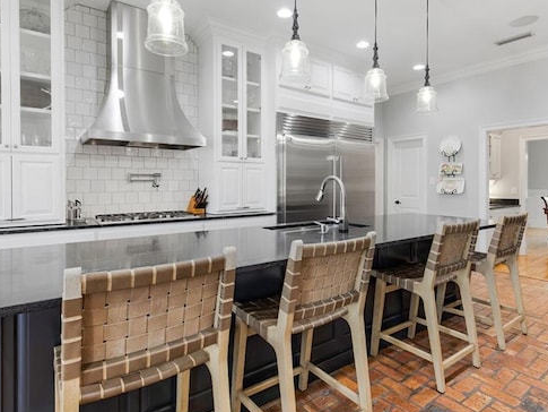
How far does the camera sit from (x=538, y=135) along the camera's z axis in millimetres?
7110

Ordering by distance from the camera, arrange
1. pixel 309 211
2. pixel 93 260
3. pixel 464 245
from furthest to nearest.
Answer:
pixel 309 211 → pixel 464 245 → pixel 93 260

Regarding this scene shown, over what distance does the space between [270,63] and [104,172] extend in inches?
85.6

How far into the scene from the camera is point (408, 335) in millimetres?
2764

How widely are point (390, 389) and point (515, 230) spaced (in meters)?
1.58

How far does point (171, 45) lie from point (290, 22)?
214 centimetres

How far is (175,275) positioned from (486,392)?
203 centimetres

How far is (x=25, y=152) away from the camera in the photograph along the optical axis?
2842 millimetres

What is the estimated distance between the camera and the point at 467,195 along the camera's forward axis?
5.11m

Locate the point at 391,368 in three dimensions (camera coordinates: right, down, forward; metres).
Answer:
(0.77, 1.05, 2.34)

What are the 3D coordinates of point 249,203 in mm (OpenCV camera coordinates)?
(-275, -35, 4038)

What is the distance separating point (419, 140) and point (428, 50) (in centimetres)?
169

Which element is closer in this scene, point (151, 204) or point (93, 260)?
point (93, 260)

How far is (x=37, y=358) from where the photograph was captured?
1.32m

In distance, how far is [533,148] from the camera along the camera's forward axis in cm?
891

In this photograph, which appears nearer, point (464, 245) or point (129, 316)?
point (129, 316)

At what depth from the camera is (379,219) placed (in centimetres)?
315

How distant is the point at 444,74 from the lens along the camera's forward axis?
5.23 m

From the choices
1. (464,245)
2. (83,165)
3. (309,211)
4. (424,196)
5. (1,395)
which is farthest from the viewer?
(424,196)

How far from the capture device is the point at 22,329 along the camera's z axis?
1.30 meters

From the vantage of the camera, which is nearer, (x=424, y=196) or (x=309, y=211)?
(x=309, y=211)

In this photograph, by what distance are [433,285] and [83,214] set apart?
316 centimetres

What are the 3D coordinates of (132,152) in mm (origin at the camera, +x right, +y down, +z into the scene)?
(-1477, -567, 3784)
